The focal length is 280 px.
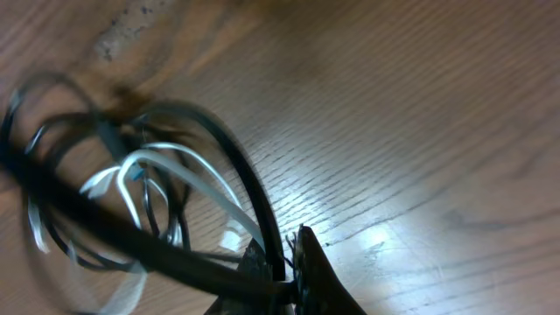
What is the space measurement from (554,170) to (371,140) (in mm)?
125

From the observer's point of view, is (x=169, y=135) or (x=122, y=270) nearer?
(x=169, y=135)

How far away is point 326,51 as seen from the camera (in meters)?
0.17

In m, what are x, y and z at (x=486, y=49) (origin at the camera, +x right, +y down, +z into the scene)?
(0.125, -0.064, 0.168)

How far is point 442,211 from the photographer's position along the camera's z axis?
8.13 inches

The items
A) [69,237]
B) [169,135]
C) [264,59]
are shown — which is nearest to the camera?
[264,59]

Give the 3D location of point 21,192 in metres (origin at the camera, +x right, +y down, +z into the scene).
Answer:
(-0.206, 0.029, 0.227)

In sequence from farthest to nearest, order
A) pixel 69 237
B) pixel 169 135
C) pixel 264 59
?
pixel 69 237
pixel 169 135
pixel 264 59

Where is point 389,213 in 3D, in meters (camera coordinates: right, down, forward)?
(0.083, 0.042, 0.210)

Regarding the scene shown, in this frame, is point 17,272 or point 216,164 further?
point 17,272

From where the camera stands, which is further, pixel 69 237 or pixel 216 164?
pixel 69 237

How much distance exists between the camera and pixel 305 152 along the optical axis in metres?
0.20

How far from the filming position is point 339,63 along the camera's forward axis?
0.579 ft

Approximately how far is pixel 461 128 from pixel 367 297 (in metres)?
0.15

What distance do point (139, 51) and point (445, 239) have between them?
0.26 m

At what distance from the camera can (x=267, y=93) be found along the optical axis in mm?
186

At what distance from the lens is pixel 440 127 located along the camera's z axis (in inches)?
7.31

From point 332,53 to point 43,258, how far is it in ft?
0.97

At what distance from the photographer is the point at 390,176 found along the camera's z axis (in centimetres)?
20.0

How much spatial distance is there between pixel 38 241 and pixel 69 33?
0.595 ft

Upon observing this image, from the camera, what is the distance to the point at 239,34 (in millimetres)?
175

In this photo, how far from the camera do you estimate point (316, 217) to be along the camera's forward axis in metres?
0.22

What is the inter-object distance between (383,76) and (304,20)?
6.0cm
